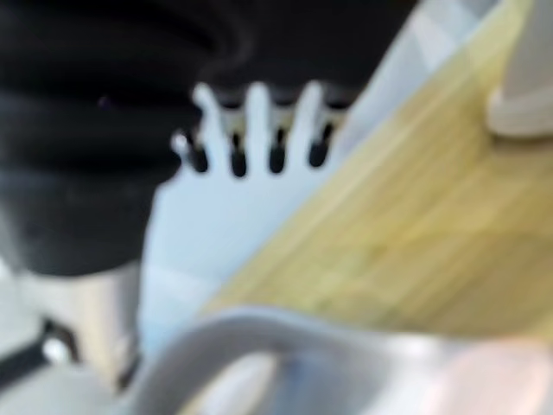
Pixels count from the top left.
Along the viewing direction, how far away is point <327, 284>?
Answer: 18.3 cm
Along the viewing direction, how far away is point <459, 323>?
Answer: 15.1 cm
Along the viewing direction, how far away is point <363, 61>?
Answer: 6.9 cm
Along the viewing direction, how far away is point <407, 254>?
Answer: 17.4 cm
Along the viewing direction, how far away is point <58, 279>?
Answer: 7.0 cm
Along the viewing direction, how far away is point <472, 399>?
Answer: 11.6 cm
